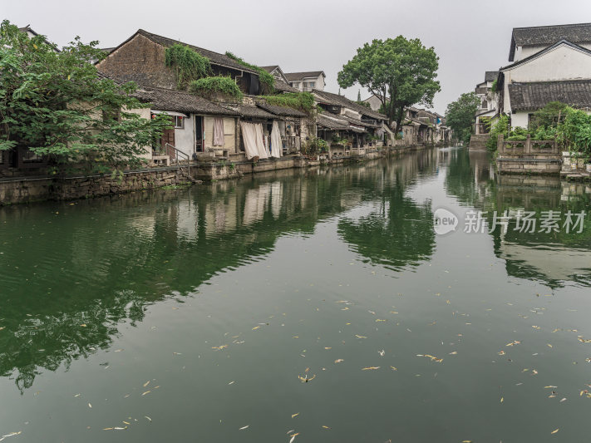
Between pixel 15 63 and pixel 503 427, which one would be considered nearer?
pixel 503 427

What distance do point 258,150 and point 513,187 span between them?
16.7 m

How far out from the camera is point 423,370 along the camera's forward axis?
16.9 ft

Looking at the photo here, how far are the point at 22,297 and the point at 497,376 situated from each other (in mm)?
6843

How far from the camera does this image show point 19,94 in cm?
1440

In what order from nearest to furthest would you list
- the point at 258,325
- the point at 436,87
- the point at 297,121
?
the point at 258,325, the point at 297,121, the point at 436,87

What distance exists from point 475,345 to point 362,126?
5055 centimetres

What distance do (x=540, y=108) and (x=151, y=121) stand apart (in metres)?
25.9

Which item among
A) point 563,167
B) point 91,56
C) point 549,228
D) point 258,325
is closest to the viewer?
point 258,325

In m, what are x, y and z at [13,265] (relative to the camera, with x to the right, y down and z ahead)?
(-5.42, 0.85, 9.04)

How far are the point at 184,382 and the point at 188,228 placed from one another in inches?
326

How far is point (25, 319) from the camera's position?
6.53m

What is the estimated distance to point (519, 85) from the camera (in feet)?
118

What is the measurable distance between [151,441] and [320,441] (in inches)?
56.2

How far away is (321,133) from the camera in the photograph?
1748 inches

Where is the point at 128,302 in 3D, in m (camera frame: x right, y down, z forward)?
(-2.56, 1.24, 7.25)

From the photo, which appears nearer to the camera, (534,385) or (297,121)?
(534,385)

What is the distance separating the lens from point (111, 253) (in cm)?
1005

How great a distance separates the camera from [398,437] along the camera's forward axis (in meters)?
4.08

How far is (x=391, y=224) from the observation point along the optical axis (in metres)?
13.5

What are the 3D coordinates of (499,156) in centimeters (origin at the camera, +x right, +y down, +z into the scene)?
(1167, -372, 2758)

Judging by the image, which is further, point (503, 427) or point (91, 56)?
point (91, 56)

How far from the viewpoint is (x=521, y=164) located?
2688cm
